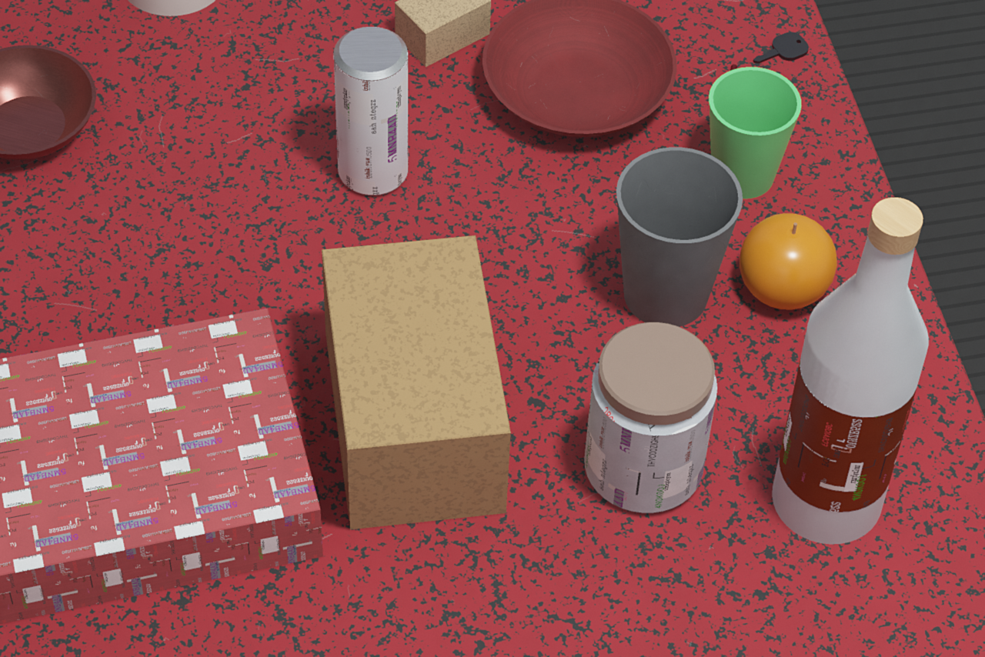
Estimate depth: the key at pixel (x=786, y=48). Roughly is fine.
around 1.9 m

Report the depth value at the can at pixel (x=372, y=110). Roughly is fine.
around 1.7 m

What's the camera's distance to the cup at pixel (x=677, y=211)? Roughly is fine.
around 1.7 m

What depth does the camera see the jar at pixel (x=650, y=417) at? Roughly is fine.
around 1.5 m

